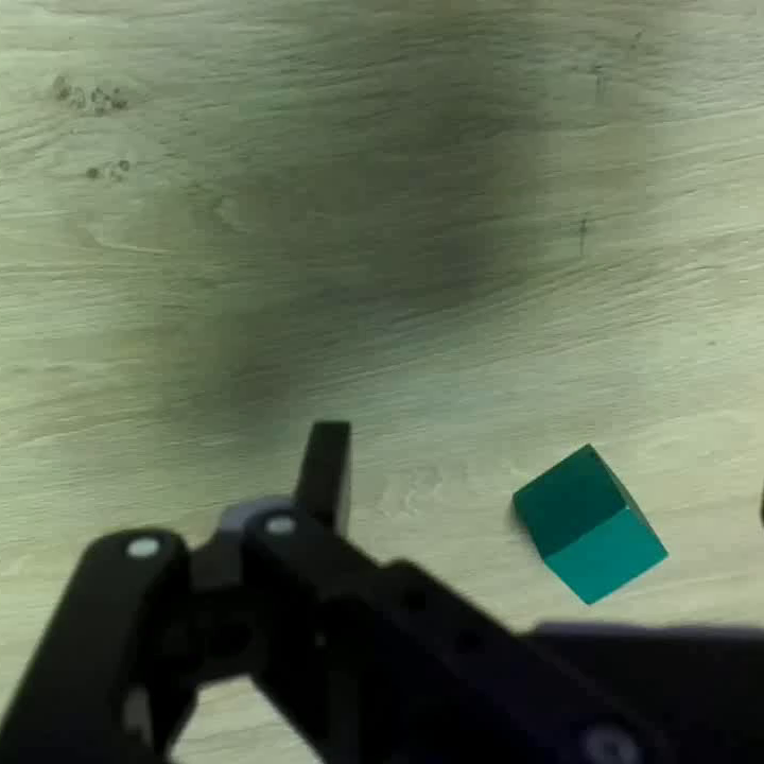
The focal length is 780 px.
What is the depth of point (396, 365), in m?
0.362
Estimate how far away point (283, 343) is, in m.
0.345
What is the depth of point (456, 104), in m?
0.301
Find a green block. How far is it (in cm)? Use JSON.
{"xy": [596, 542], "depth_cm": 38.2}
